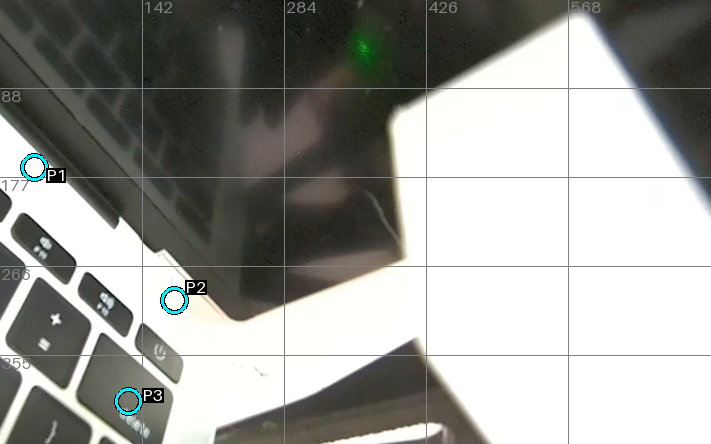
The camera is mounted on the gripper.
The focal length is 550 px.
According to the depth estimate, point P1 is 11 cm from the camera.
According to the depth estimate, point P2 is 14 cm from the camera.
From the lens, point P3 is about 11 cm away.
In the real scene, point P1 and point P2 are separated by 5 cm, point to point.
